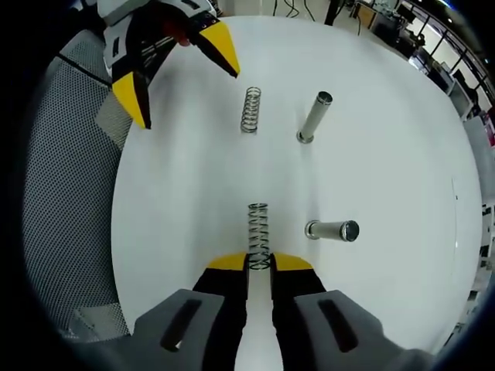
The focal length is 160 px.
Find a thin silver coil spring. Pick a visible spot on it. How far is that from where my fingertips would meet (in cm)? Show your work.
Where the fingertips would meet: at (258, 258), depth ≈ 12.5 cm
Thin silver coil spring: at (258, 210), depth ≈ 13.3 cm
Forward = object depth − fingertip depth = 13.3 − 12.5 = 0.8 cm
Right of the fingertips ≈ 0.0 cm
Down from the fingertips ≈ -3.9 cm
Distance = √(forward² + right² + down²) = √(0.8² + 0.0² + (-3.9)²) = 4.0 cm
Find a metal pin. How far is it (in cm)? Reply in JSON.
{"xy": [305, 135], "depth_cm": 14.3}
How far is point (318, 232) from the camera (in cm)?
10.9
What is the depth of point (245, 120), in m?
0.156
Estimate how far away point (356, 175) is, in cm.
14.2
